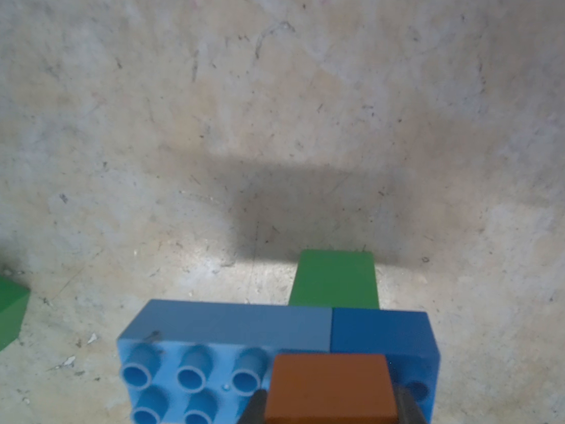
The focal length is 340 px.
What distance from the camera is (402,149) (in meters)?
0.13

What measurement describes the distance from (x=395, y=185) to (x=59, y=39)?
0.14 metres

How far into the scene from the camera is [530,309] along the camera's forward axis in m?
0.14

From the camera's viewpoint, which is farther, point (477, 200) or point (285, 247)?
point (285, 247)

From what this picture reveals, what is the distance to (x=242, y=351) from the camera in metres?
0.10

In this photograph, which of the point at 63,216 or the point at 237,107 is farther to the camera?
the point at 63,216

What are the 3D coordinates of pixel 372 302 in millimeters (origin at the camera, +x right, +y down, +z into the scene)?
(34, 31, 124)

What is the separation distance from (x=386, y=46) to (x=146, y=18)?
0.09 m

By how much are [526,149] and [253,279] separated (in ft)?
0.42

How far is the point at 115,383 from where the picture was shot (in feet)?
0.69

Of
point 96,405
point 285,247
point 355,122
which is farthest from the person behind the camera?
point 96,405

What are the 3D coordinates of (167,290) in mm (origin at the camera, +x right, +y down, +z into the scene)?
(-53, 35, 178)

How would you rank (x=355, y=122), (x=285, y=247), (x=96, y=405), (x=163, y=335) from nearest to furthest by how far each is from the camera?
(x=163, y=335) < (x=355, y=122) < (x=285, y=247) < (x=96, y=405)

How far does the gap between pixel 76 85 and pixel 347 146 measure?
110 millimetres

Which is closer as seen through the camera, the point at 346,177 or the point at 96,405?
the point at 346,177

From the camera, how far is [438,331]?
15.7 cm

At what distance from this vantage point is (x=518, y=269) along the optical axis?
0.14 meters

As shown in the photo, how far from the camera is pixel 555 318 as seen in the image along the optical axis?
0.14 meters

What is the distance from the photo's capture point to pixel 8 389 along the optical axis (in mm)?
225

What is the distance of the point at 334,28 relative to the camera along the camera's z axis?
0.395 ft

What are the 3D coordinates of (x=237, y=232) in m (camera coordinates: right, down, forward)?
(-0.019, 0.008, 0.159)

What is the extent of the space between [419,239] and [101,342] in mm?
171

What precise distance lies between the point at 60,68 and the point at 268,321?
123mm
